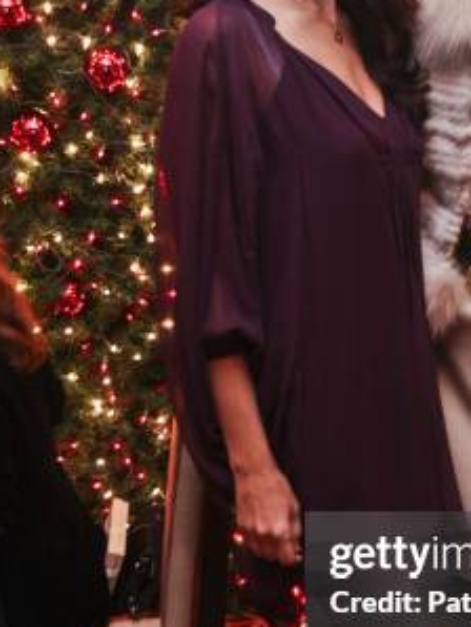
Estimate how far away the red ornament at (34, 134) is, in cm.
298.2
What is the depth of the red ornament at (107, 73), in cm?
297.1
